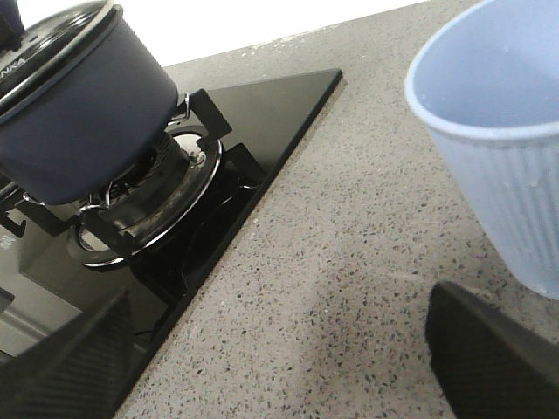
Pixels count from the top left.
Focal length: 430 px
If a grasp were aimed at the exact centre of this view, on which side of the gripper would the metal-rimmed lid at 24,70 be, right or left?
Left

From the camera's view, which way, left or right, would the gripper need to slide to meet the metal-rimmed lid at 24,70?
Left

